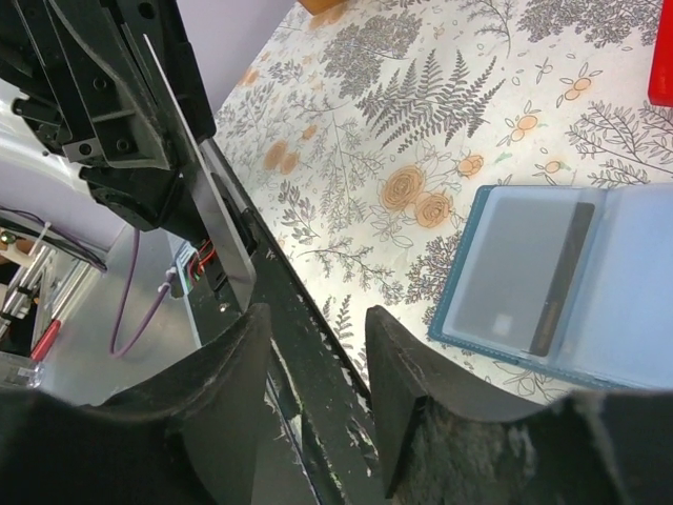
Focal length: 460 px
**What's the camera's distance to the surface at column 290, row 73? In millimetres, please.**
589 mm

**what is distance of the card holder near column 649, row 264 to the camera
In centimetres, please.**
20.5 cm

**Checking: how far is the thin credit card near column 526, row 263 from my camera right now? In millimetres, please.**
249 mm

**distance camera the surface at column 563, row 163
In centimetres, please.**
27.1 cm

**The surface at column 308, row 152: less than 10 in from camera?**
nope

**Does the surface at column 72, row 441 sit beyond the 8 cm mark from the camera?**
nope

